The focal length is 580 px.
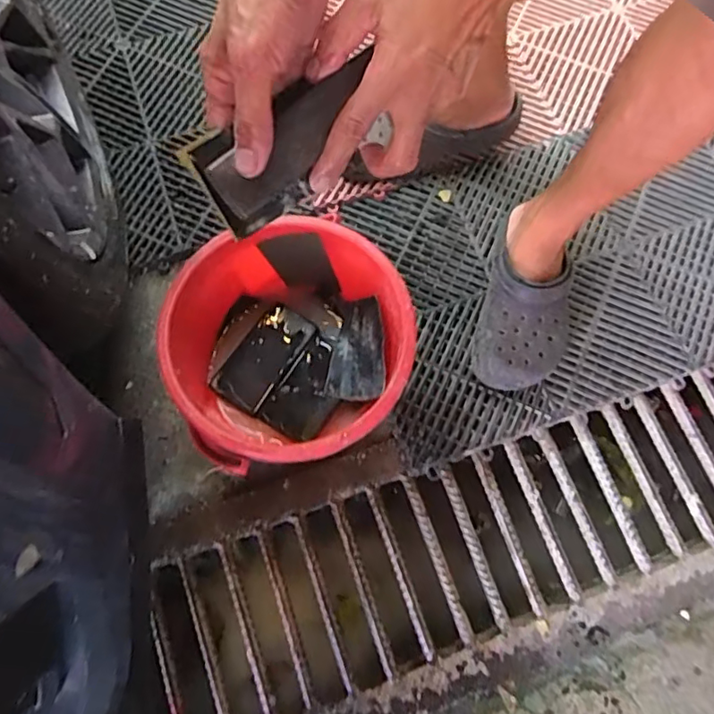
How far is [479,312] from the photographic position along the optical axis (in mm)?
799

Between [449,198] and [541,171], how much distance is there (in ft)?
0.52

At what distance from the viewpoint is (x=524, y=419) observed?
0.76 metres

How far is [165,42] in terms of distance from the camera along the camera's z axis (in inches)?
37.13

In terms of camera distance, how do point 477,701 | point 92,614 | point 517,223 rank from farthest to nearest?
point 517,223, point 477,701, point 92,614

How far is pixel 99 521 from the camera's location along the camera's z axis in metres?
0.46

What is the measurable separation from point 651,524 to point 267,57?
2.555 ft

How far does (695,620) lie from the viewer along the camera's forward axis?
70.7cm

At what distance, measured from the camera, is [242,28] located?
332 millimetres

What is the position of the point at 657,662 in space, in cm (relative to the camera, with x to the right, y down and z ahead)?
(35.8, 36.4, 68.9)

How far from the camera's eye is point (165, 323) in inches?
22.15

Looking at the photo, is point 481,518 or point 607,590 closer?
point 607,590

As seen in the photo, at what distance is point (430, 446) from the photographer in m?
0.74

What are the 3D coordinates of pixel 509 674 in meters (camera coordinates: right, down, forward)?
(0.182, 0.378, 0.689)

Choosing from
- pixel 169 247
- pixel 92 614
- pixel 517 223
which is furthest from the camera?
pixel 169 247

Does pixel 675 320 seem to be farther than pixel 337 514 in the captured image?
Yes

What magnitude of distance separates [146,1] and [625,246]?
0.88 meters

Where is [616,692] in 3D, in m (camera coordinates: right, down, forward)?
(0.305, 0.394, 0.679)

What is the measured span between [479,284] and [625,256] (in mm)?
220

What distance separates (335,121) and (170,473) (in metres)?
0.53

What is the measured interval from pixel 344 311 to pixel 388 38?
0.36m

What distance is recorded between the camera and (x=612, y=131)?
54.3 cm

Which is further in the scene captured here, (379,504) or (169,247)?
(169,247)
